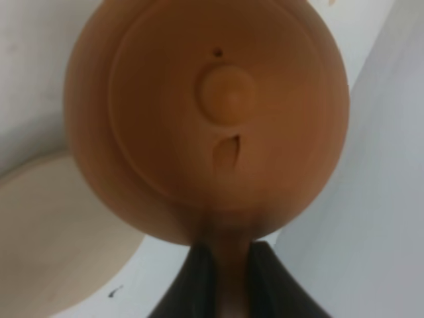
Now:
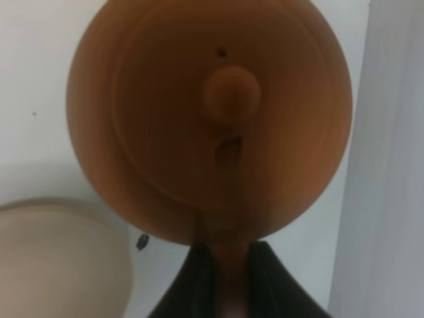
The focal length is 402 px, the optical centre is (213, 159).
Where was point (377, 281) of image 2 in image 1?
hidden
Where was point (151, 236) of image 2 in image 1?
hidden
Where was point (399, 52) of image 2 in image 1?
[363, 102]
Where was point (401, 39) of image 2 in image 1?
[368, 93]
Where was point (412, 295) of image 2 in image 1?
[315, 298]
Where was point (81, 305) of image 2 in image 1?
[100, 244]
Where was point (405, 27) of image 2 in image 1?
[375, 85]
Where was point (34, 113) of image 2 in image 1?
hidden
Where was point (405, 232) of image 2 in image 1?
[324, 245]
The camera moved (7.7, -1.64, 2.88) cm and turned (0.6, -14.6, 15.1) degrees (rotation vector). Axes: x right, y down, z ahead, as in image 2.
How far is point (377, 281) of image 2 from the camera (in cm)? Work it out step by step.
Match in image 1: hidden, so can't triangulate
Depth ≈ 40.3 cm
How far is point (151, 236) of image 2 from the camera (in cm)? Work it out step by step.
Match in image 1: hidden, so can't triangulate
Depth ≈ 23.4 cm
